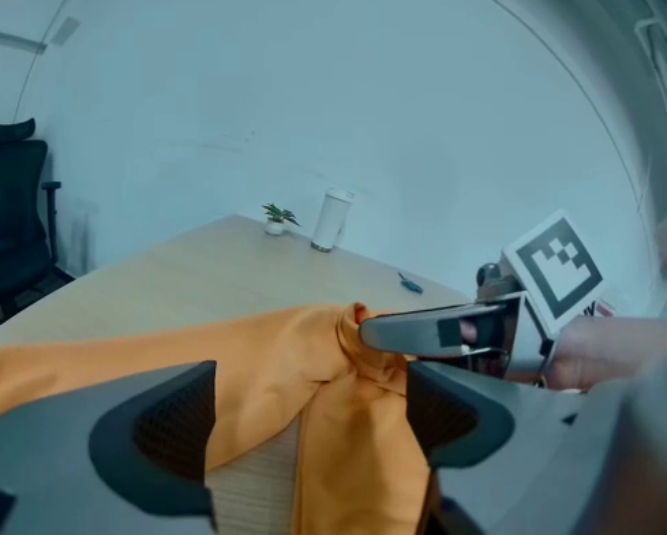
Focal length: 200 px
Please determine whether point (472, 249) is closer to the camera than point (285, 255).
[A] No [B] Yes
[A]
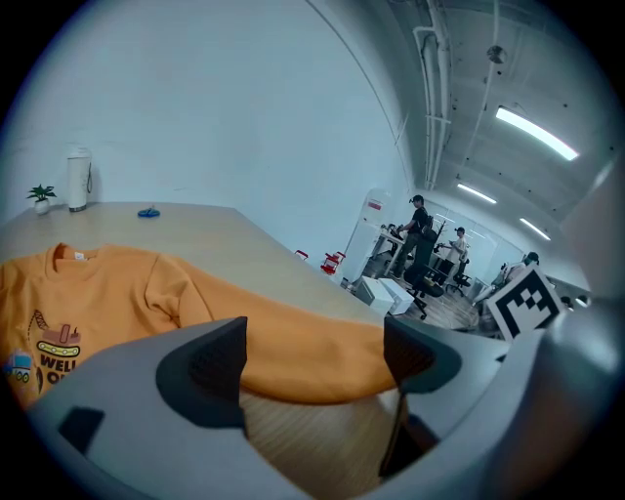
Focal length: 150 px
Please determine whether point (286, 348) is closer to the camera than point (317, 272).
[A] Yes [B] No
[A]
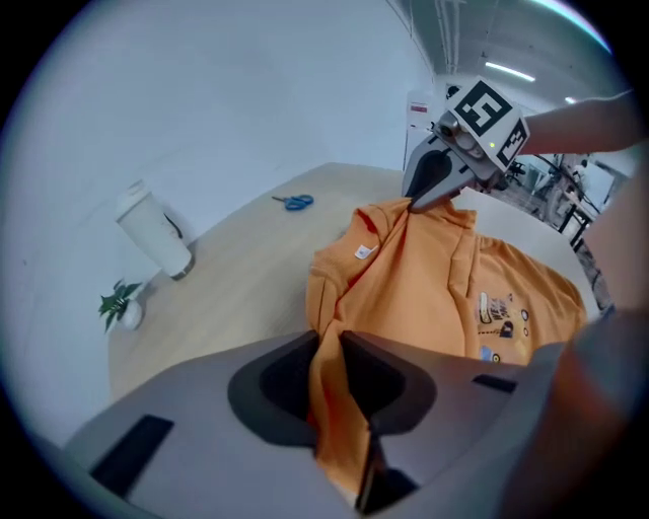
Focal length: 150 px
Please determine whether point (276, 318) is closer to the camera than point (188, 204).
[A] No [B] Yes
[B]
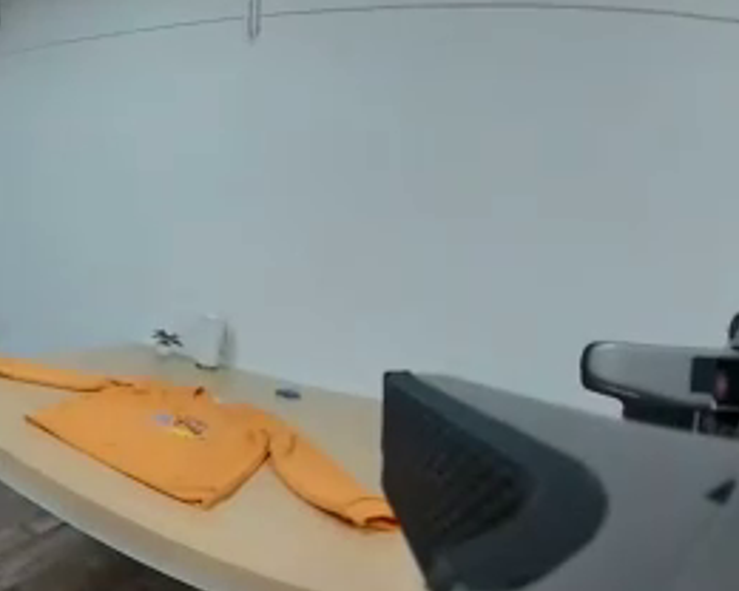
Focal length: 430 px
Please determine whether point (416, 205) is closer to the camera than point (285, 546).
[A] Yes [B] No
[B]
